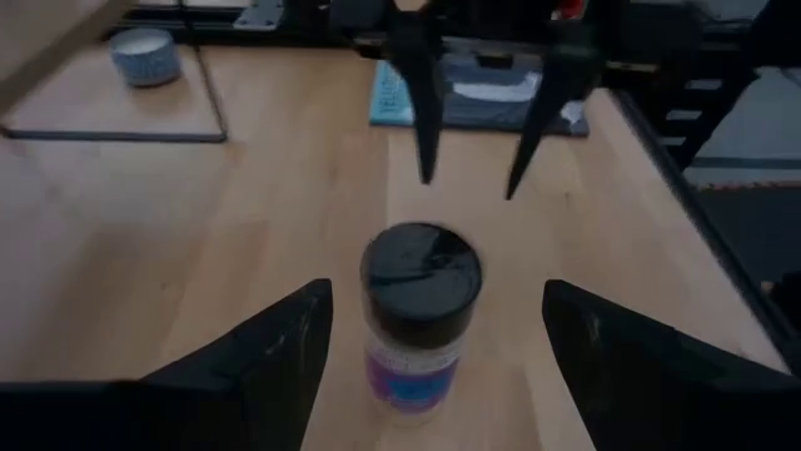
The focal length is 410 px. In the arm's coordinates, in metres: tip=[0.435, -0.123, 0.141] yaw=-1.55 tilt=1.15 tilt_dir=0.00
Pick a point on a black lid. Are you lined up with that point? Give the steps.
Black lid: pixel (421, 267)
Where the gripper would land, going straight down: below the picture
Offset right in the picture: about -0.002 m
Offset up in the picture: about 0.030 m
Picture right, in the arm's axes = (cos(yaw), sin(yaw)) = (cos(-1.55), sin(-1.55)) = (0.021, -1.000)
Picture up, in the arm's axes = (-sin(yaw), cos(yaw)) = (1.000, 0.021)
Move = offset right * picture right + offset up * picture up = -0.002 * (0.021, -1.000) + 0.030 * (1.000, 0.021) = (0.030, 0.003) m
New position = tip + move = (0.435, -0.123) + (0.030, 0.003) = (0.465, -0.120) m
Distance to move = sqrt(0.030^2 + 0.003^2) = 0.030 m
Lined up (within 0.02 m)? 0.030 >= 0.02, so no
